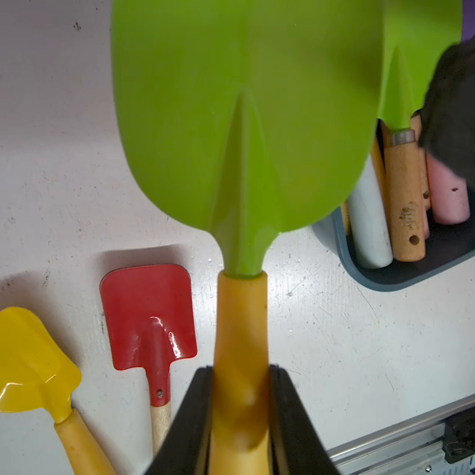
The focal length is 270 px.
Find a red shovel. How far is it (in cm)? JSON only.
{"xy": [145, 292], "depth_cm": 20.0}
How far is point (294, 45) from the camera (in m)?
0.071
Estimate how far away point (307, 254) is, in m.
0.244
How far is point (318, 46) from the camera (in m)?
0.071
